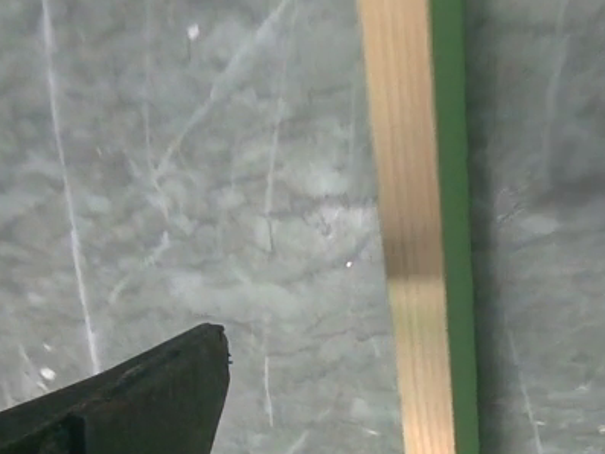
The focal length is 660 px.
Is the gap between the camera and the spot at <494, 413> smaller than 30 centimeters?
Answer:
yes
Please estimate how far the spot at <494, 413> lies from the spot at <105, 60>.
Answer:
14.9 centimeters
What's the straight distance from the spot at <48, 294> over to the spot at <521, 204>?
Answer:
18.5 centimeters
Give the 3D distance separating the spot at <320, 262> and the spot at <278, 244>.
Answer:
1.4 centimeters
Compare the spot at <48, 294> with the spot at <105, 60>: which one is closer to the camera?
Answer:
the spot at <105, 60>
I'm trying to figure out if the spot at <320, 262> or the spot at <35, 125> is closer to the camera. Which?
Answer:
the spot at <320, 262>
